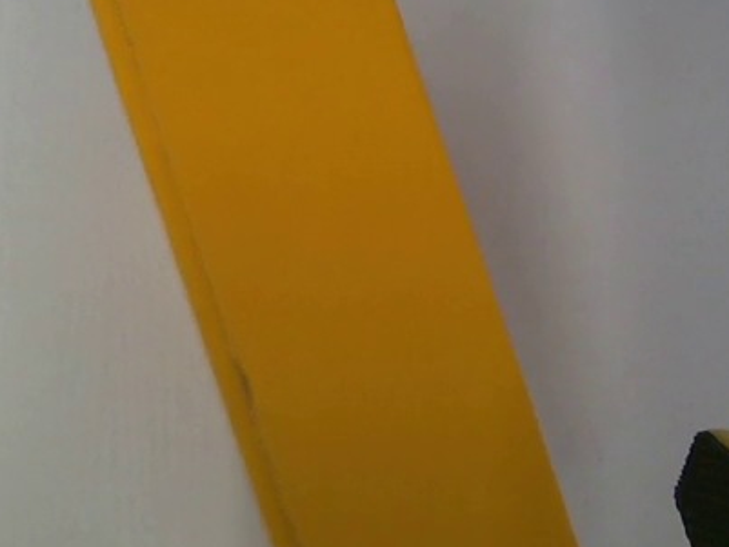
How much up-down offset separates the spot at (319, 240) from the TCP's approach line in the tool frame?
2.3 centimetres up
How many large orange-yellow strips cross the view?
One strip.
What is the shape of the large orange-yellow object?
It appears as a long, straight-edged band.
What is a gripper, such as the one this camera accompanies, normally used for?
A gripper is normally used for grasping and holding objects.
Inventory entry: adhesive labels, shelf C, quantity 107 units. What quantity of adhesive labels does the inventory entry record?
The entry records 107 units of adhesive labels.
